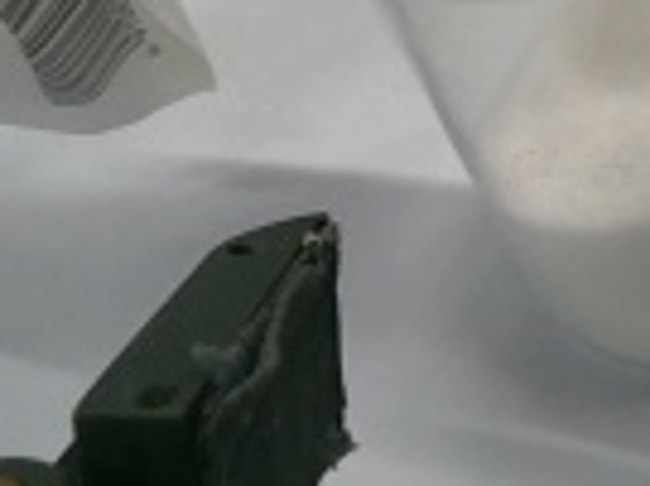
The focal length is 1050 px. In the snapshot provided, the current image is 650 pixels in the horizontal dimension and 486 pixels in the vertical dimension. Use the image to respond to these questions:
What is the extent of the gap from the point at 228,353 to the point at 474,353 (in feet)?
0.37

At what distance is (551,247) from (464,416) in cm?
3.9

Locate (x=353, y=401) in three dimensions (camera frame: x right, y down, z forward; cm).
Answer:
(0.6, 2.9, 19.2)

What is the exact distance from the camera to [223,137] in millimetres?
282

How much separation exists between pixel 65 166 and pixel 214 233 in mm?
77

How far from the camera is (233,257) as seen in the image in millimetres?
96

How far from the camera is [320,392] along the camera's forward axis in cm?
9.3

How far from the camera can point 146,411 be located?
7.2 cm

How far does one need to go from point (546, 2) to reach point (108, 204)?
0.619 feet

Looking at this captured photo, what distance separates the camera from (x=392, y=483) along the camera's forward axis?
0.575 feet

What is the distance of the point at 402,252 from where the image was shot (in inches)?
8.46

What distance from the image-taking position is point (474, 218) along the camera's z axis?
0.692 feet

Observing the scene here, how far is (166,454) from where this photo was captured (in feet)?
0.23

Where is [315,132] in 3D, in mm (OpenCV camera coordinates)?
(-1, -27, 264)

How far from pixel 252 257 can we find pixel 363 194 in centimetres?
14.1

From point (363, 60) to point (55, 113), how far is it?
8.2cm

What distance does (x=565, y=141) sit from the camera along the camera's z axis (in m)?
0.13

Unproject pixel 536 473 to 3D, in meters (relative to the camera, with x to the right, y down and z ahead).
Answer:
(0.033, 0.036, 0.161)
